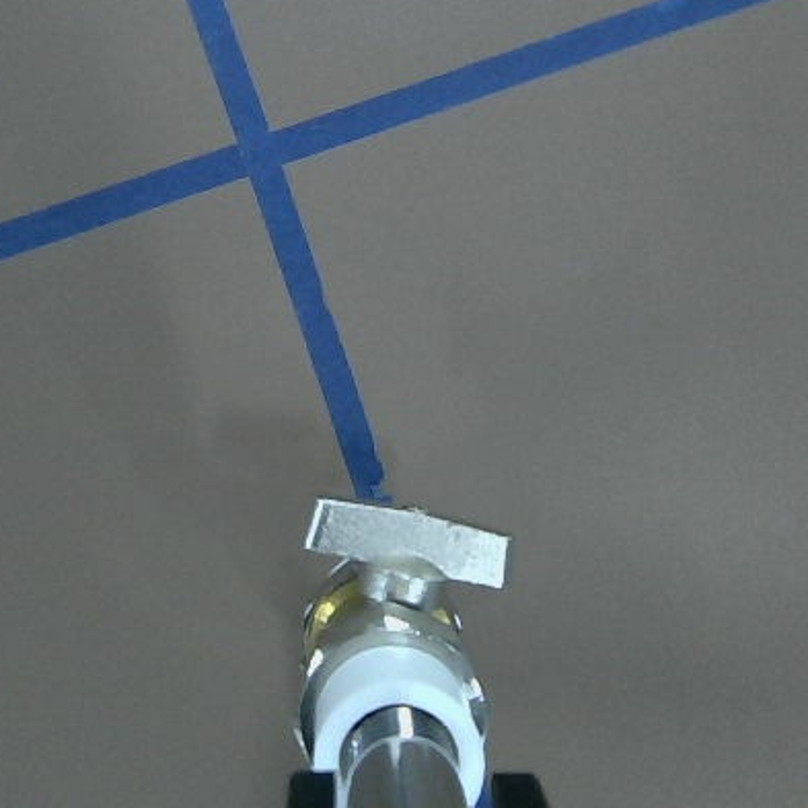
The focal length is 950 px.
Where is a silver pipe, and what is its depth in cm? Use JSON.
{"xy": [397, 757], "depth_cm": 17.4}
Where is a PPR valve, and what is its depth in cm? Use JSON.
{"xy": [387, 669], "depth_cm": 19.3}
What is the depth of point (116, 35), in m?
0.270
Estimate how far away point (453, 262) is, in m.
0.273
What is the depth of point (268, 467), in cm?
27.4
